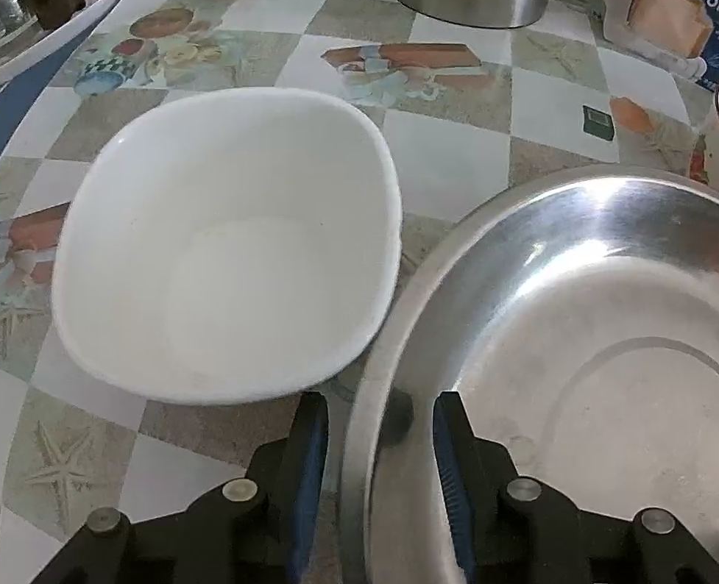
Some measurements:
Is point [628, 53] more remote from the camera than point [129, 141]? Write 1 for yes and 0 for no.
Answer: 1
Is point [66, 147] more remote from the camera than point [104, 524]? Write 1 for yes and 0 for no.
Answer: 1
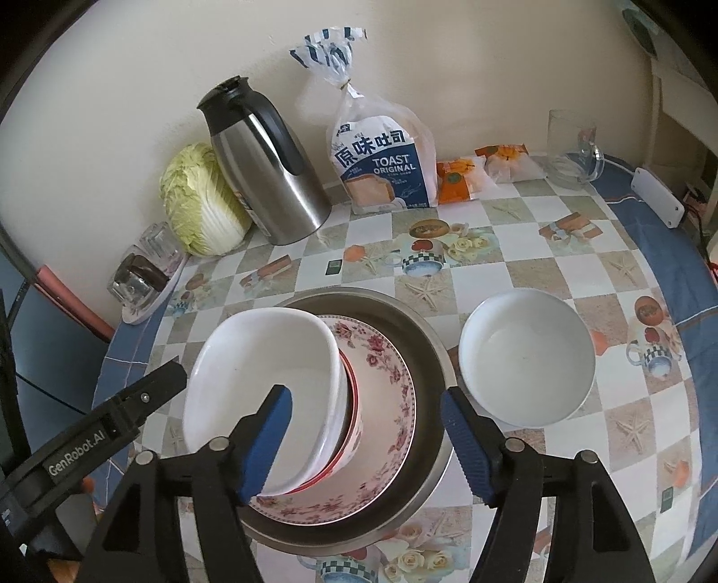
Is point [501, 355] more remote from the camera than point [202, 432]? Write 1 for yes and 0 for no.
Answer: 1
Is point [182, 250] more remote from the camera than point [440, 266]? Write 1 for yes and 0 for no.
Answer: 1
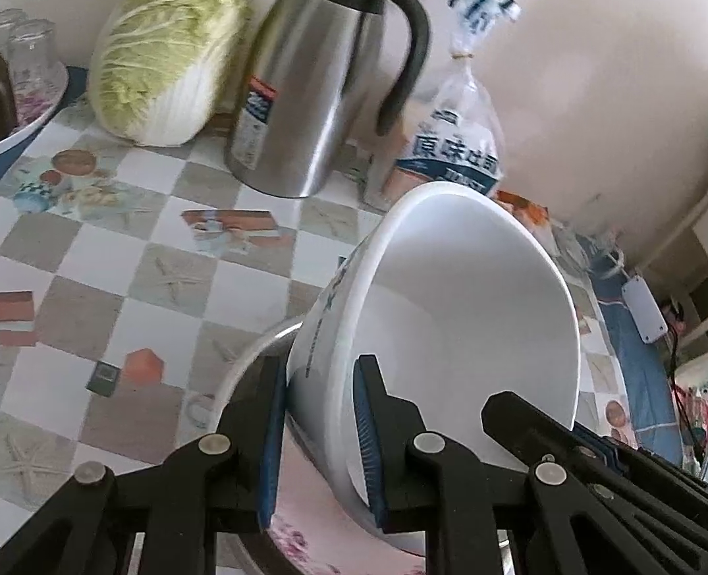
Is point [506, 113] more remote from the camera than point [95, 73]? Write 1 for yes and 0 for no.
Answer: 1
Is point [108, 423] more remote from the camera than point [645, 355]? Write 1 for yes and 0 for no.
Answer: 0
